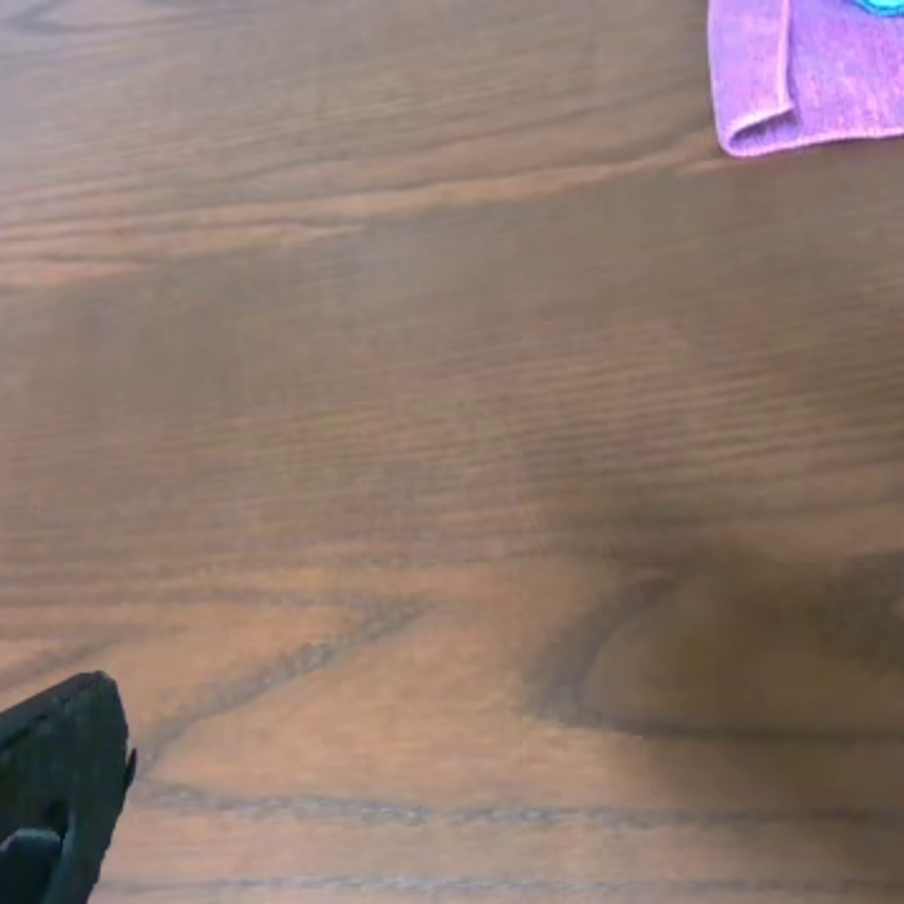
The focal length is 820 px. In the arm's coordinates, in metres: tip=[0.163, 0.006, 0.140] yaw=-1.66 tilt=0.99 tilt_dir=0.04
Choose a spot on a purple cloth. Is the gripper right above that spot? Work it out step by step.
Purple cloth: pixel (832, 74)
Spot straight below the gripper: (628, 860)
Offset right in the image ~ 0.110 m
Offset up in the image ~ 0.300 m
Image right, in the arm's axes = (cos(yaw), sin(yaw)) = (cos(-1.66), sin(-1.66)) = (-0.089, -0.996)
Image up, in the arm's axes = (-sin(yaw), cos(yaw)) = (0.996, -0.089)
Move = offset right * image right + offset up * image up = 0.110 * (-0.089, -0.996) + 0.300 * (0.996, -0.089) = (0.289, -0.136) m
Target = tip + move = (0.163, 0.006) + (0.289, -0.136) = (0.452, -0.130) m
Distance to move = sqrt(0.289**2 + (-0.136)**2) = 0.319 m
Lined up (within 0.02 m)? 0.319 >= 0.02, so no
